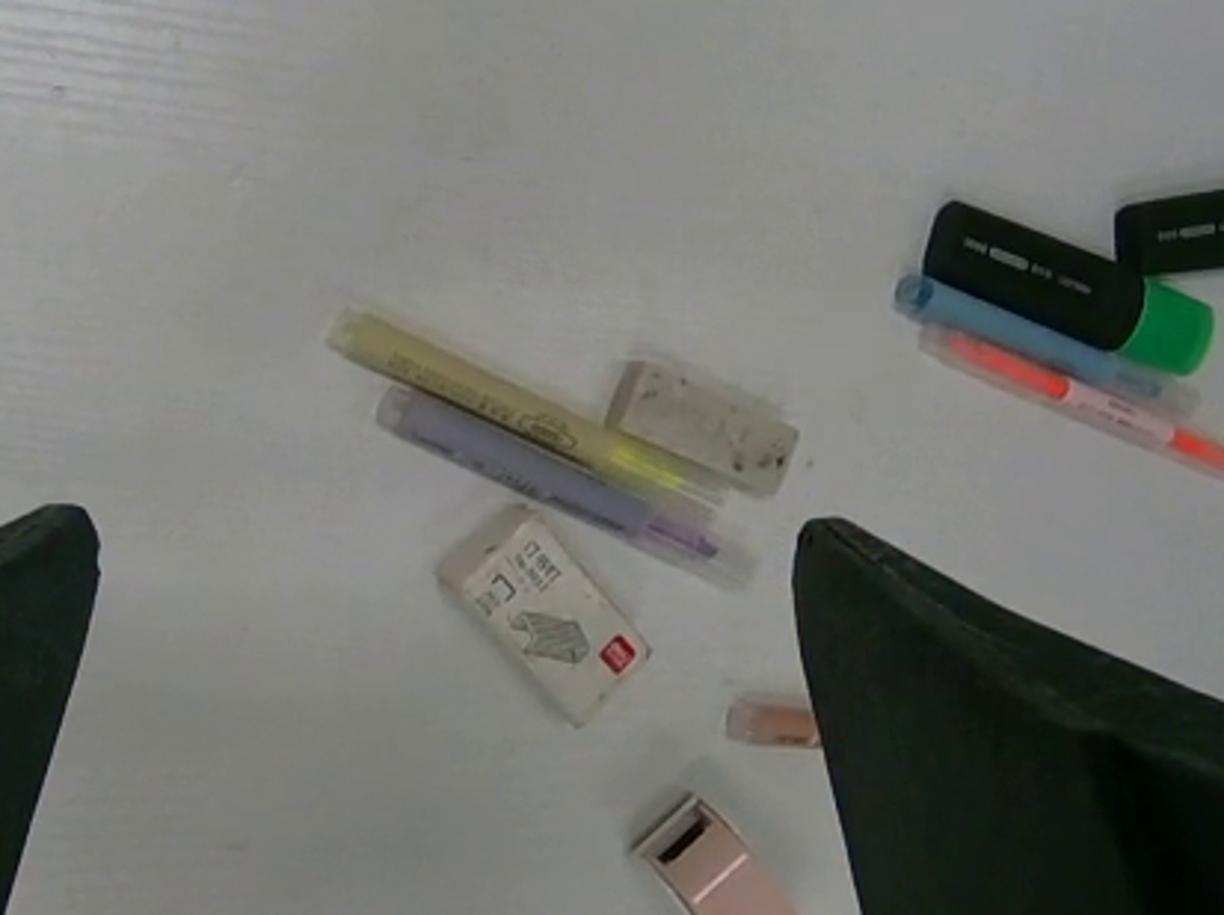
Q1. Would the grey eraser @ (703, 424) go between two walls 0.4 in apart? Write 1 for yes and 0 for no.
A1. 0

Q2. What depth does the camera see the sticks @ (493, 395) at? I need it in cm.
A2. 30.3 cm

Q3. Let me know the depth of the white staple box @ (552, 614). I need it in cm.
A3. 30.5 cm

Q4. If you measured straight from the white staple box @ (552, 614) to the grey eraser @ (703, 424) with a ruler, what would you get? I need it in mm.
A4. 67 mm

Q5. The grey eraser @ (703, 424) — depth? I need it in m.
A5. 0.321 m

